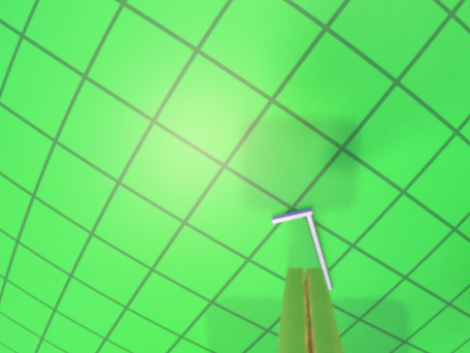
**Measure how far the hex key is from the gripper's fingertips. I need it in mm.**
About 62 millimeters

